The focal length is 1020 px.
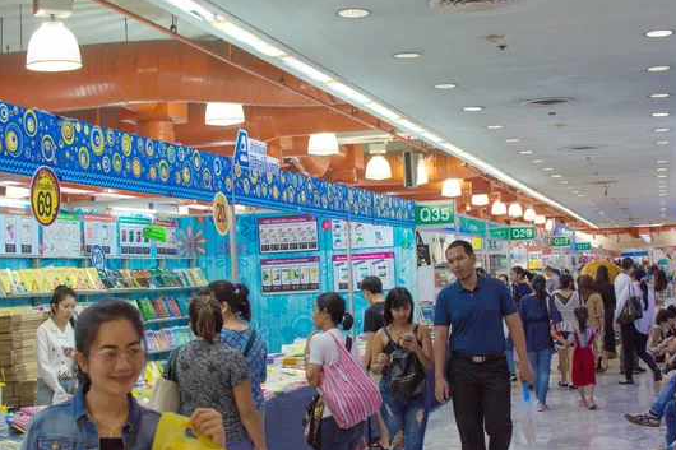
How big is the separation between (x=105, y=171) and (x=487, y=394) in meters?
2.73

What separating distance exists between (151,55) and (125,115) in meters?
2.58

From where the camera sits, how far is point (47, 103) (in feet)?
30.1

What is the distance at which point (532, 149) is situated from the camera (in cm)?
1301

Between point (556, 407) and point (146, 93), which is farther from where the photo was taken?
point (556, 407)

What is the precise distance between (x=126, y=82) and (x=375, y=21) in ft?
11.4

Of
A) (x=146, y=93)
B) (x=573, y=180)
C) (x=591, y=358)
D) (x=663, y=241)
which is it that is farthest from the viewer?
(x=663, y=241)

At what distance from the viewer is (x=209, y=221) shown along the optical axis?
38.5ft

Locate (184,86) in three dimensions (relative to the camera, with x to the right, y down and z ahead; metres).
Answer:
(-1.33, -1.21, 8.87)

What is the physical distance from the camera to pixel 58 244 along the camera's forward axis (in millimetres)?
9523

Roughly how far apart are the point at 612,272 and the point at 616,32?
53.5 feet

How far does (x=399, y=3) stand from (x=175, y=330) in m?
6.05

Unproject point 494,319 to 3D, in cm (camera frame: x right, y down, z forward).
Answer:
(96, 58, 627)

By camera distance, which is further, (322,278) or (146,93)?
(322,278)

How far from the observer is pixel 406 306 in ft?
22.0

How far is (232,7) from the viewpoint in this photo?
556 cm

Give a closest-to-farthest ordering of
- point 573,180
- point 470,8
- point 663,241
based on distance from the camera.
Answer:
1. point 470,8
2. point 573,180
3. point 663,241

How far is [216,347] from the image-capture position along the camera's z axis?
4350mm

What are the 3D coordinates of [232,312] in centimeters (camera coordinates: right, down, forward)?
(-51, 43, 500)

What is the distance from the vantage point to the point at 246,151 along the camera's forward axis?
7.69 metres

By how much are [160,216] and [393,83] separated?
431cm

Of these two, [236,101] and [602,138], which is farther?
[602,138]

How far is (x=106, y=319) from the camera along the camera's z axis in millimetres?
2456
